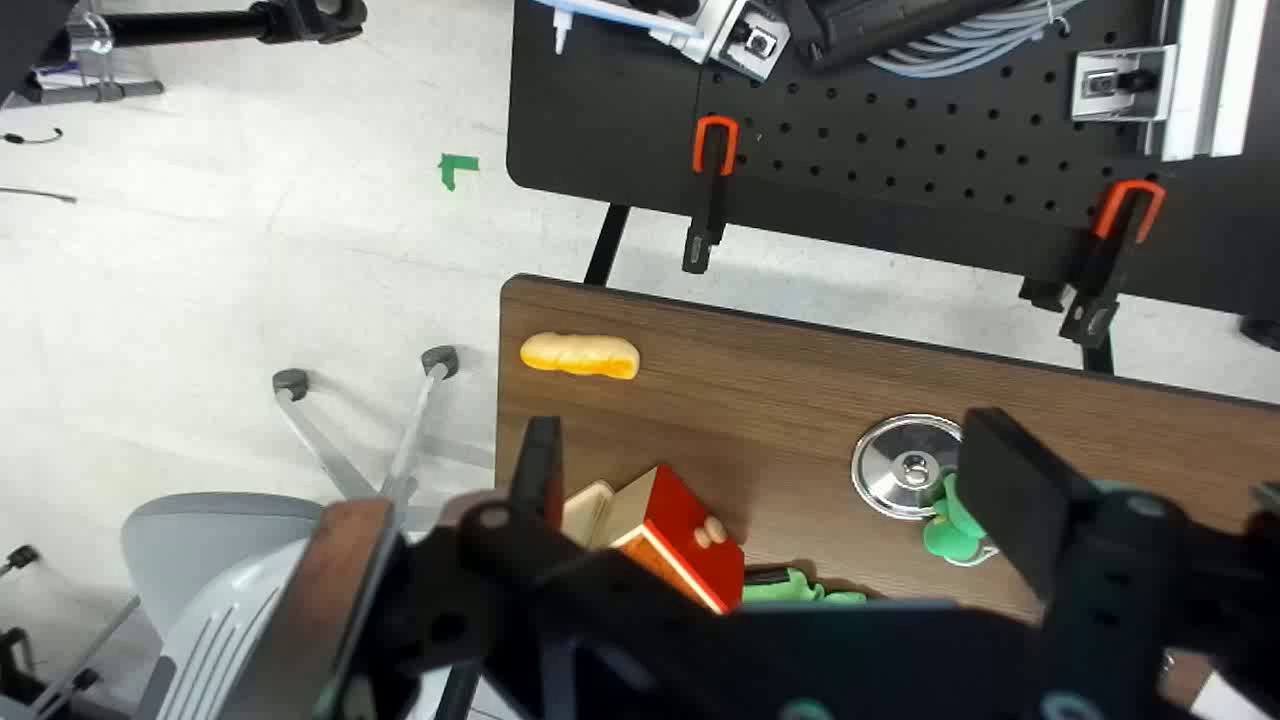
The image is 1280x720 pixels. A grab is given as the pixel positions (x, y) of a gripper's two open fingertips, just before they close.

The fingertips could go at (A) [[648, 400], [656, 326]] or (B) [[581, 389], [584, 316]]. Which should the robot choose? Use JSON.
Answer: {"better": "B", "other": "misses"}

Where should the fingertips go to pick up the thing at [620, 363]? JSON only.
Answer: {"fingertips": [[581, 378], [582, 328]]}

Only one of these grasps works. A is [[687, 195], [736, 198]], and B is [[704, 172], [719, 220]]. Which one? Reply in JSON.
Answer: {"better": "A", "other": "too_narrow"}

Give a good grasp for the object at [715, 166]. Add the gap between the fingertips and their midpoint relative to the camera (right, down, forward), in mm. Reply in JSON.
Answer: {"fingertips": [[687, 190], [740, 196]], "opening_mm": 39, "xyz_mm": [52, -124, 539]}

